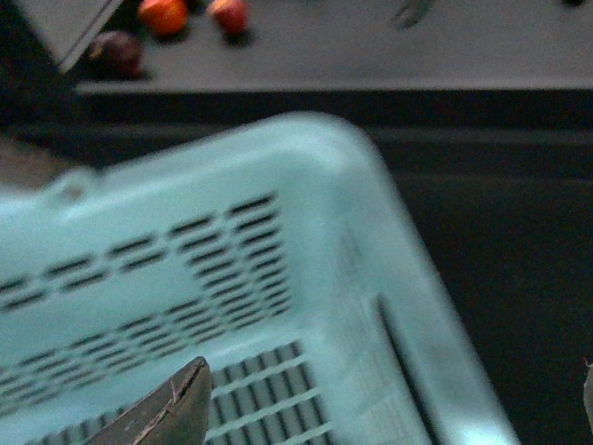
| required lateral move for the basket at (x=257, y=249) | left |
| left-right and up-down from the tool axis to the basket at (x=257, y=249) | left by 2.7 inches and down by 1.9 inches |
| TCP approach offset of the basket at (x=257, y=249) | 6.2 inches |
